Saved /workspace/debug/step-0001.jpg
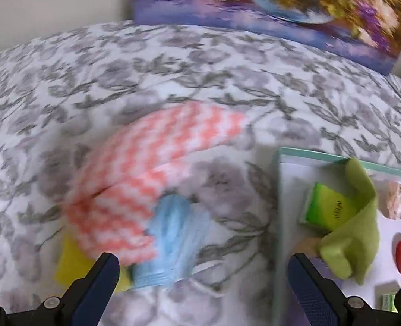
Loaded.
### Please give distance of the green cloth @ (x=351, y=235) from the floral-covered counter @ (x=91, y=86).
389 millimeters.

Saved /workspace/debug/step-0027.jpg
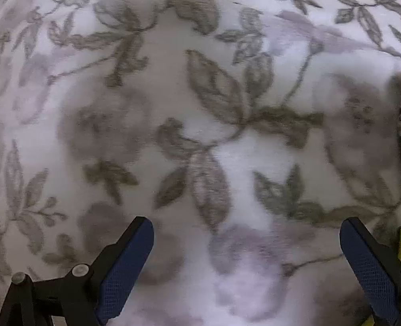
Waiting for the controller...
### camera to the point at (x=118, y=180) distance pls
140 millimeters.

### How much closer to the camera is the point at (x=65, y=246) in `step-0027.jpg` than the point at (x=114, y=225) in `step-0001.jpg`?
36 millimeters.

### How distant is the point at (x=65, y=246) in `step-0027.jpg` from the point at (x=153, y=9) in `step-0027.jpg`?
169 millimeters.

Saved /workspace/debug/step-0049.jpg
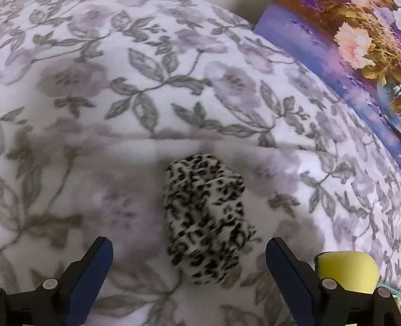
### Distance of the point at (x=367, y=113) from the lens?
313 millimeters.

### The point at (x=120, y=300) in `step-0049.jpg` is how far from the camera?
113 millimeters.

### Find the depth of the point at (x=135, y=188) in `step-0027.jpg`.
138 millimeters.

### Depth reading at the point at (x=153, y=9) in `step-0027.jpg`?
145 millimeters.

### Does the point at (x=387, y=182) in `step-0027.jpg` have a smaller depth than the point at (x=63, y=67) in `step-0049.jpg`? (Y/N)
Y.

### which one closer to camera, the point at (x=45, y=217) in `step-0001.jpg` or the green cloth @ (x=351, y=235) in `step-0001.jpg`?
The green cloth @ (x=351, y=235) in `step-0001.jpg`.

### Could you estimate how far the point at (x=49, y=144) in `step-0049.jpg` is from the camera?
128 millimeters.

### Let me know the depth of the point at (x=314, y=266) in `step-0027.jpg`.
123 millimeters.

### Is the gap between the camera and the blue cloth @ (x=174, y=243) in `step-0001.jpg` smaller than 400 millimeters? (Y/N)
Y.

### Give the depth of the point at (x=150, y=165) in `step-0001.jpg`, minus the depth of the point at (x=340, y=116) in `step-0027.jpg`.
48 millimeters.

